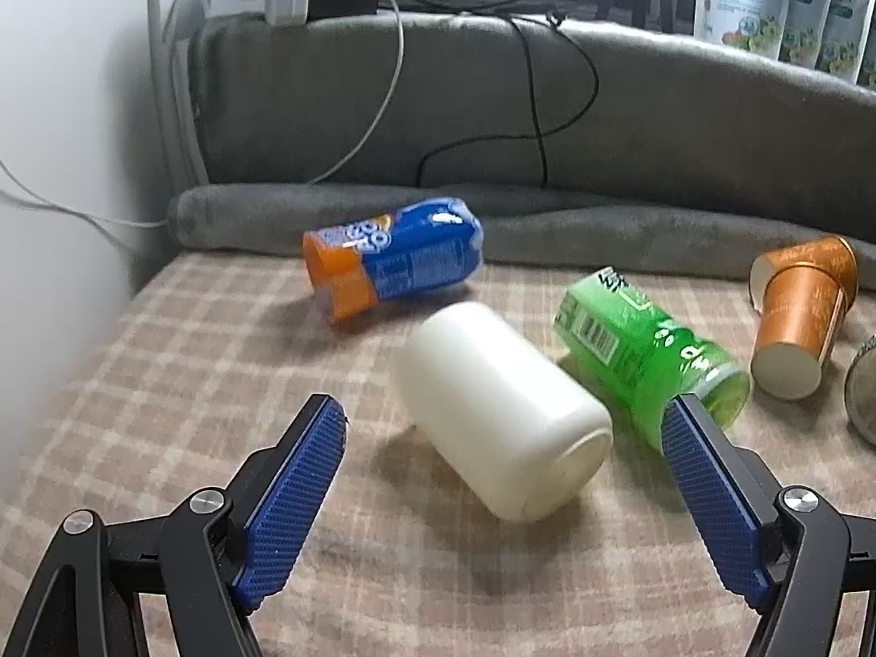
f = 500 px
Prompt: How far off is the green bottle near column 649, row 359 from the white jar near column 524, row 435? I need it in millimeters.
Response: 95

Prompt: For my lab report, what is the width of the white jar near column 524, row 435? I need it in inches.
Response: 2.7

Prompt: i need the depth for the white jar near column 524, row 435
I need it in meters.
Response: 0.194

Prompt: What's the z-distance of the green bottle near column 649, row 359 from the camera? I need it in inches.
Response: 10.1

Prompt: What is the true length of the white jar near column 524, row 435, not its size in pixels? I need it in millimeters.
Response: 112

